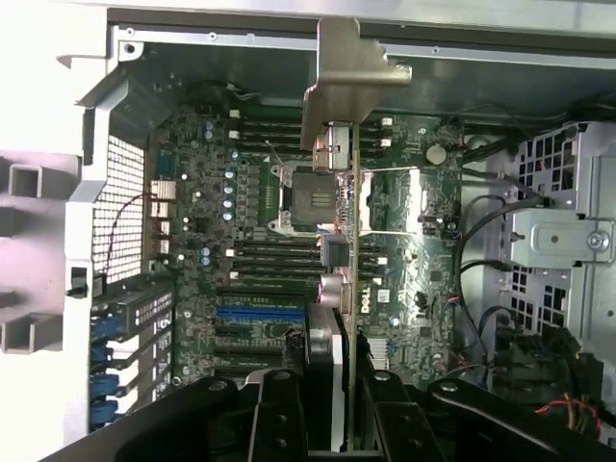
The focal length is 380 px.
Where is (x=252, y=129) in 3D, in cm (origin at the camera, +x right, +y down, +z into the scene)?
(-5.4, -10.5, 37.4)

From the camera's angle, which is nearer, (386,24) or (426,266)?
(386,24)

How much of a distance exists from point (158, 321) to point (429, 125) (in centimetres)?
32.2

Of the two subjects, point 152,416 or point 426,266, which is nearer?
point 152,416

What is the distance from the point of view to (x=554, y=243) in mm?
307

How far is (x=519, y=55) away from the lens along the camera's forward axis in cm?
23.2

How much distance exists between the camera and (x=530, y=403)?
1.050 feet

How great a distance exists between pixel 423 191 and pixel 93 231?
257 mm

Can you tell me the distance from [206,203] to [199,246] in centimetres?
4.4

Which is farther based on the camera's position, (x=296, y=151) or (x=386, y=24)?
(x=296, y=151)

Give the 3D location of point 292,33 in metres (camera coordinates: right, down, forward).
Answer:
(-0.009, -0.123, 0.229)

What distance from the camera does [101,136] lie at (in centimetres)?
24.3

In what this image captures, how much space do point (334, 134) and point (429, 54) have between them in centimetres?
14.5

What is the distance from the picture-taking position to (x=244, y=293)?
380 mm

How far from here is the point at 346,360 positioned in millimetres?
124

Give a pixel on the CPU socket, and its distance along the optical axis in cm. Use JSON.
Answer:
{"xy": [294, 196], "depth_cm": 37.8}

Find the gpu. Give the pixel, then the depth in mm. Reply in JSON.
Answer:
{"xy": [355, 192], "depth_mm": 125}

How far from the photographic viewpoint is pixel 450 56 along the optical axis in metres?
0.232

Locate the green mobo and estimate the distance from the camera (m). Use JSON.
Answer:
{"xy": [207, 192], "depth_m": 0.379}

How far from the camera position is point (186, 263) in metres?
0.381
